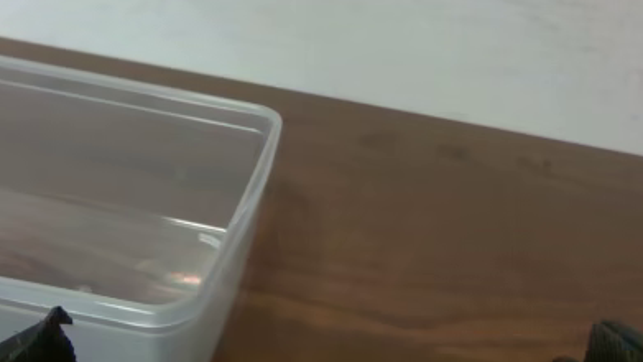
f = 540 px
The range from the camera to point <500, 84> is 57 cm.
Of point <576, 303> and point <81, 357>, the camera is closer to point <81, 357>.
Between point <530, 173> and point <324, 282>, the one that lies farther from the camera is point <530, 173>.
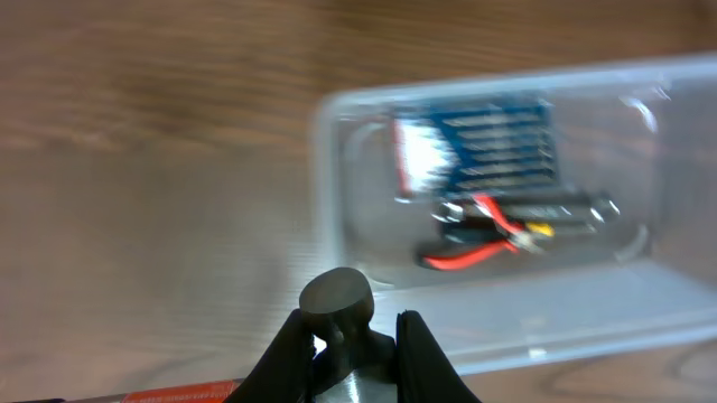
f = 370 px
The range from the camera to point <450, 277> is 33 cm.
Of point <324, 318> and point <165, 122>, the camera is closer to point <324, 318>.
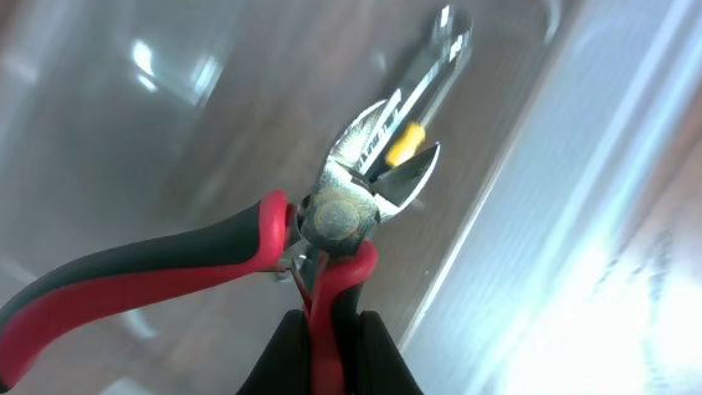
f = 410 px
The range from the camera to point <429, 35> is 20 cm.
